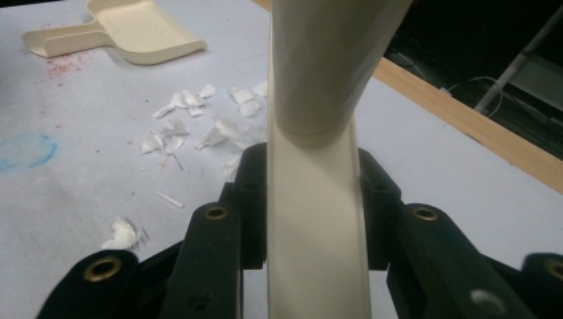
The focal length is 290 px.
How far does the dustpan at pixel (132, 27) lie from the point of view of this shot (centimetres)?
41.0 cm.
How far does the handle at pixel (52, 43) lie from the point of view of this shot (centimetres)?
33.4 cm.
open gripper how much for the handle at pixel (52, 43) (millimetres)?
32 mm.
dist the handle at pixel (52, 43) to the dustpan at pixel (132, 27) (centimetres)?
10.7 cm.
